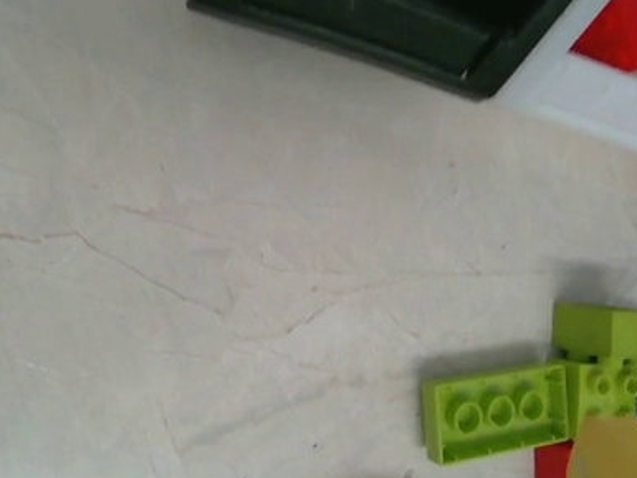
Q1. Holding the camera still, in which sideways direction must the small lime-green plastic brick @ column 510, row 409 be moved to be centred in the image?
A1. Left.

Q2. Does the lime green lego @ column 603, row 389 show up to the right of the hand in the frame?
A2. Yes.

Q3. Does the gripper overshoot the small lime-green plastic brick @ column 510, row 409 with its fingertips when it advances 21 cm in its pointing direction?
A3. Yes.

